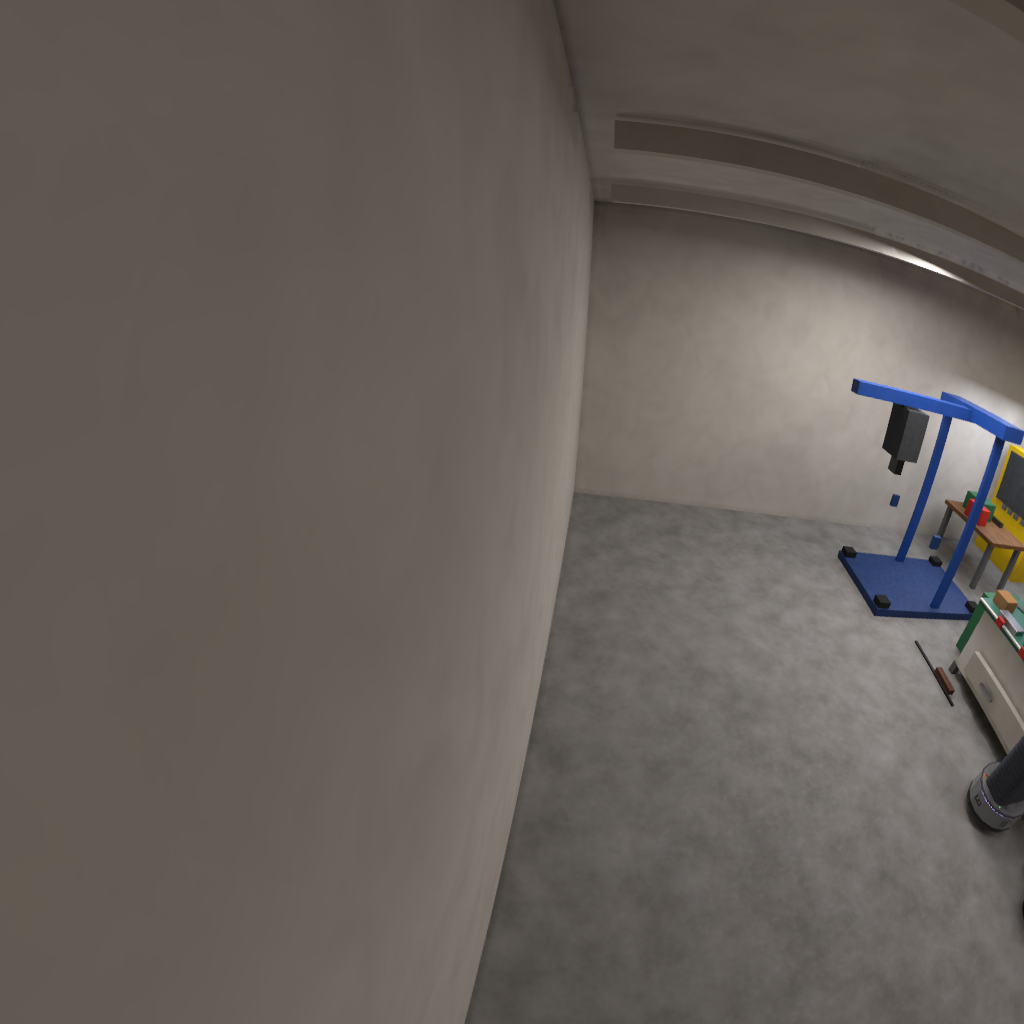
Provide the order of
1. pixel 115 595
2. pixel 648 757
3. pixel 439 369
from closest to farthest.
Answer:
1. pixel 115 595
2. pixel 439 369
3. pixel 648 757

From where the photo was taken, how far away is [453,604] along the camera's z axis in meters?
0.776

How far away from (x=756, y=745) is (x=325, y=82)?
13.822 feet

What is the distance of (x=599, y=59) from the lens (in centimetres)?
139.7

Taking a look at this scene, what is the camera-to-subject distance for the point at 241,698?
0.259m

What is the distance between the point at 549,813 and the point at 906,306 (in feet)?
23.978

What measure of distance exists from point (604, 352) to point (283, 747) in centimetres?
645.9

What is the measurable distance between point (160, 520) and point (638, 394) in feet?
21.788

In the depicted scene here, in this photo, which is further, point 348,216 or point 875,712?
point 875,712

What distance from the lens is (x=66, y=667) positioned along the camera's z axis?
0.448ft

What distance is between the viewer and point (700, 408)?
20.678ft

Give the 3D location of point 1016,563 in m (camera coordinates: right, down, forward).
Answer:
(7.758, 0.792, 4.949)

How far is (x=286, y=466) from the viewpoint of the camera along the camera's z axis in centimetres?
29.5

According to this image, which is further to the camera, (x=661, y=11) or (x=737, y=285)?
(x=737, y=285)

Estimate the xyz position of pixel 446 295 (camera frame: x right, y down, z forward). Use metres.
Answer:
(-0.078, -0.258, 0.560)

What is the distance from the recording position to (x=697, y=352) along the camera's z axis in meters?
5.977

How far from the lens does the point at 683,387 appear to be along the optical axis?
6.223 meters

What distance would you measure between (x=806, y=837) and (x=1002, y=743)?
2.420 m

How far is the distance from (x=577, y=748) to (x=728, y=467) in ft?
15.519

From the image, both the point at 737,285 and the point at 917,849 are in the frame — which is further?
the point at 737,285

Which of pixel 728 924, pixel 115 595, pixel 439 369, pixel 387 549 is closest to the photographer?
pixel 115 595

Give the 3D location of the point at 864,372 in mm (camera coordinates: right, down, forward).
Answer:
(4829, -1911, 5558)

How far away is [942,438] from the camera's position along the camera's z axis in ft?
15.098
